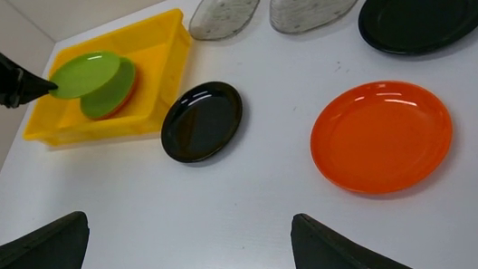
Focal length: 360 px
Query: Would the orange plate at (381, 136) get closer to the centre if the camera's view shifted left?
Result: No.
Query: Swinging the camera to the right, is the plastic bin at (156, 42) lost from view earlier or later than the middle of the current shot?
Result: Earlier.
